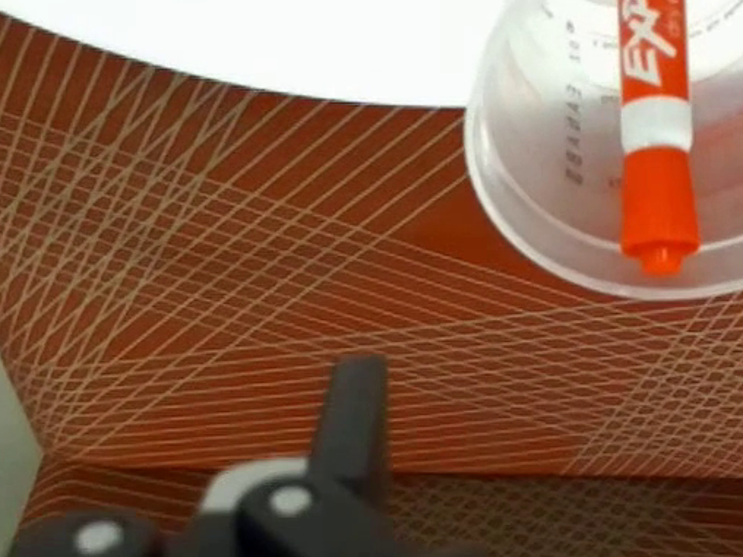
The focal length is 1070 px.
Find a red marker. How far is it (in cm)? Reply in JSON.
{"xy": [653, 40], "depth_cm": 25.3}
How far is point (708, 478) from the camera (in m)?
0.90
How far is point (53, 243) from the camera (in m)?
0.73
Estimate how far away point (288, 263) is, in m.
0.74
